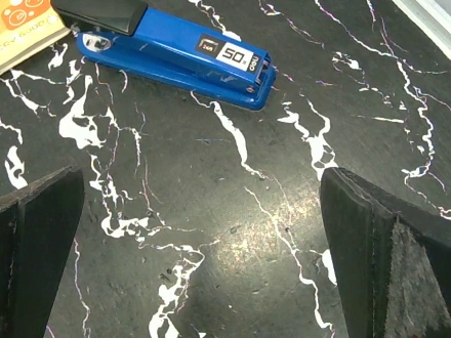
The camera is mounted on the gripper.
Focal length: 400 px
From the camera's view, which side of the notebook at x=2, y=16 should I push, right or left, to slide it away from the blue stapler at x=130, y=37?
right
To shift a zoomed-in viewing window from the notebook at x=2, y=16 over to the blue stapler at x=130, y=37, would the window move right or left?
right
